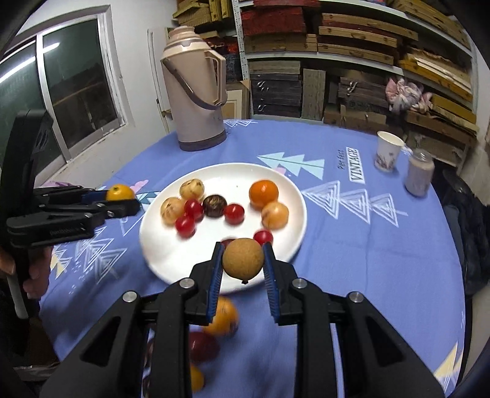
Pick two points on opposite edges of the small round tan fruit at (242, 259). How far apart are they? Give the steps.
Actual size ≈ 2.5 cm
Edge pixels: (234, 278), (252, 239)
Size in pixels = √((252 − 234)² + (278 − 239)²) = 43 px
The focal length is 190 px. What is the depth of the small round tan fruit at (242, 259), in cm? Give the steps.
Distance = focal length × actual size ÷ size in pixels = 190 × 2.5 ÷ 43 = 11.0 cm
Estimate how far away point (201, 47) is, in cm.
36.6
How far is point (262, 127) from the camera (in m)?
0.592
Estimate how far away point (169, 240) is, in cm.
27.9
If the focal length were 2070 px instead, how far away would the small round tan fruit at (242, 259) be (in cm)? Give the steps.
Distance = focal length × actual size ÷ size in pixels = 2070 × 2.5 ÷ 43 = 120.3 cm
